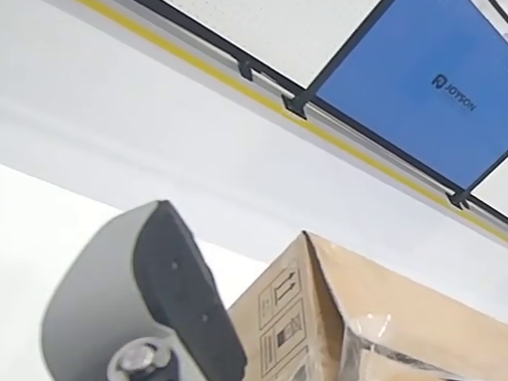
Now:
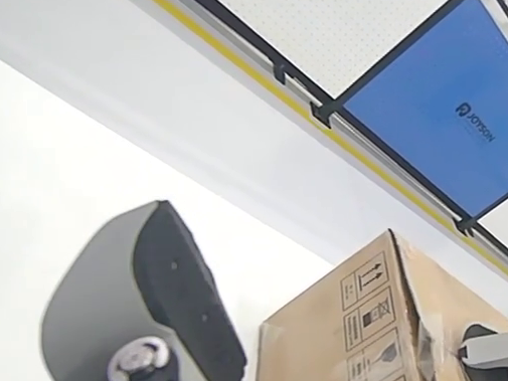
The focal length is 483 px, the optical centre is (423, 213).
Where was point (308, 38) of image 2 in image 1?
[268, 30]
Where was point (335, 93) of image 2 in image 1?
[305, 83]
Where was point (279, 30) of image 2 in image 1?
[237, 26]
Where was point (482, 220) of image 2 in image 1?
[475, 191]
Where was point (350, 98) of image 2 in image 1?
[321, 85]
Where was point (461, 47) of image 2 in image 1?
[428, 17]
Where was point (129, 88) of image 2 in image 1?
[84, 108]
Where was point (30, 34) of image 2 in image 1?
out of view
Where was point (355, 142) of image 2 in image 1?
[334, 130]
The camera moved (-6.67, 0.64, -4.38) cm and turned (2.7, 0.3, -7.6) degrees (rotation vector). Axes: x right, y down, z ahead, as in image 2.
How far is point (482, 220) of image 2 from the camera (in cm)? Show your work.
In image 1: (475, 191)
Lens distortion: small
With the camera's turn undone = (475, 191) rotated by (-2.7, -0.3, 7.6) degrees = (473, 221)
Shift in x = 473 − 482 = -9 px, too small to triangulate
Depth by eye ≈ 361.1 cm
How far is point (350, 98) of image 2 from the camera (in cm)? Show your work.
In image 1: (321, 85)
Lens distortion: small
With the camera's turn undone = (321, 85) rotated by (-2.7, -0.3, 7.6) degrees = (336, 97)
Shift in x = 336 − 350 = -14 px
Pixels from centre = 336 − 423 = -87 px
Depth = (focal length × move right − pixels from centre × move ahead) / shift = (483 × (-6.67) − (-87) × (-4.38)) / (-14) = (-3221.61 − 381.06) / (-14) = -3602.67 / (-14) = 257.3 cm
